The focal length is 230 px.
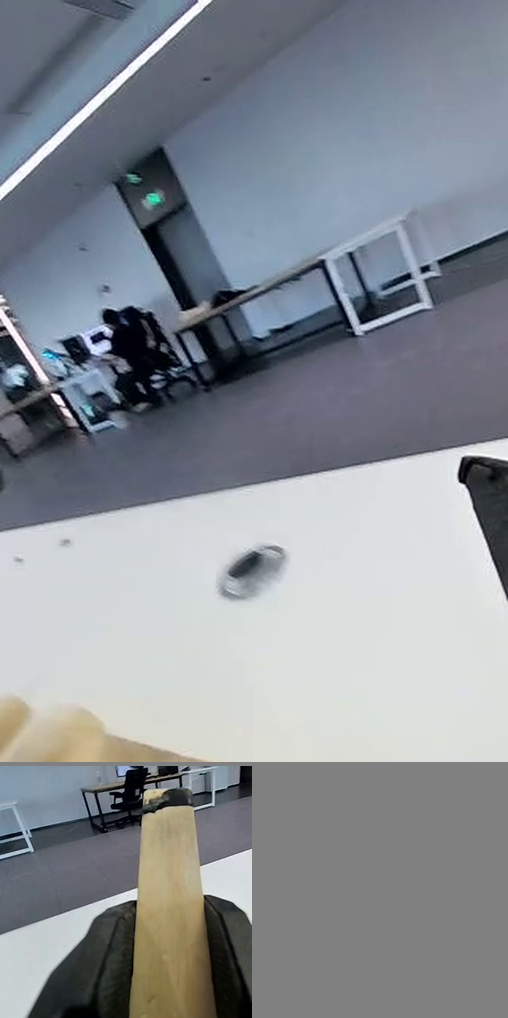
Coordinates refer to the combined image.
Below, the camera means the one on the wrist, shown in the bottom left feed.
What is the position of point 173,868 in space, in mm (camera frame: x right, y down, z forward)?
(21, -11, 99)

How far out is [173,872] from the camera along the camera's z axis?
0.320 feet

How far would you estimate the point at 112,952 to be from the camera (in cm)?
6.6

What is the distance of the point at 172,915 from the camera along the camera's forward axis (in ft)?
0.284

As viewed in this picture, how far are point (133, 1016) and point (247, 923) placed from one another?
0.153 feet

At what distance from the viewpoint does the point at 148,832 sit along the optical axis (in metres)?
0.112

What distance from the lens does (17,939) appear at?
38.4 centimetres

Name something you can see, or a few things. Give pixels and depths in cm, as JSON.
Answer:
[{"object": "short crossbar", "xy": [165, 930], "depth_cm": 8.4}]

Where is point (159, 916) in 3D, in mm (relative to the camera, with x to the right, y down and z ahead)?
(13, 10, 87)

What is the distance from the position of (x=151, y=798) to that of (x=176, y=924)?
0.242 feet

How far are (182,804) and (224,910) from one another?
0.223ft

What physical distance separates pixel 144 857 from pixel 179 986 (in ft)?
0.189

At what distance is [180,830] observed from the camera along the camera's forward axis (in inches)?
4.31

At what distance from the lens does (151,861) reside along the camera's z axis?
0.337ft

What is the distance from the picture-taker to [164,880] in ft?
0.316
